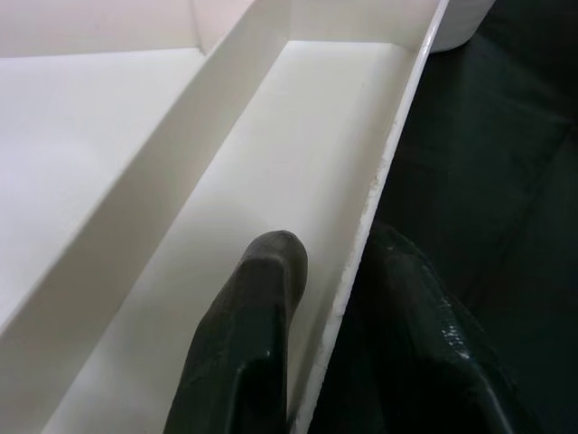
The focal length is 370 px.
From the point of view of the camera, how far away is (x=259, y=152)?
0.549ft

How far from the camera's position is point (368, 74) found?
182 mm

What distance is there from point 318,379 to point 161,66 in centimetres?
20.9

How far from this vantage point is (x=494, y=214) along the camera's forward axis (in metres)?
0.143

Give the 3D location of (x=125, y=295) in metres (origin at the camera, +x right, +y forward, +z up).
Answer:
(-0.058, 0.126, -0.027)

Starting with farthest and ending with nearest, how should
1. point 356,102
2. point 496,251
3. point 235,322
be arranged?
point 356,102 → point 496,251 → point 235,322

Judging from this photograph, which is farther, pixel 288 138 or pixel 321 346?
pixel 288 138

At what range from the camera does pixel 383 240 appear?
7.5cm

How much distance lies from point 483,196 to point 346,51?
0.105 m

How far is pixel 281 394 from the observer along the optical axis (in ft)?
0.197

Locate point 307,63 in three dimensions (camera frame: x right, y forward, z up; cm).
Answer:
(0.8, 19.7, 8.3)

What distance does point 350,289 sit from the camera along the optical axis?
7.3 centimetres

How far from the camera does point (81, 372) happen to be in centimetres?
11.5

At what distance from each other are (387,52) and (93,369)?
186 mm

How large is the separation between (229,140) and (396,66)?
8.8 cm

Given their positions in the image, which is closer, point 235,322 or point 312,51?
point 235,322

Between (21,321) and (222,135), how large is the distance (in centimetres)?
10.7

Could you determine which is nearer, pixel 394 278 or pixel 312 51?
pixel 394 278

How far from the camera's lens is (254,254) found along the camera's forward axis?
78mm

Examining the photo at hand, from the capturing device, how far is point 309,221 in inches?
5.43

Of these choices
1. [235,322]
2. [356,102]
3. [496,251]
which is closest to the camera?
[235,322]

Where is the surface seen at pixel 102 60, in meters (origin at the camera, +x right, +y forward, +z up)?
(-0.121, 0.230, 0.100)
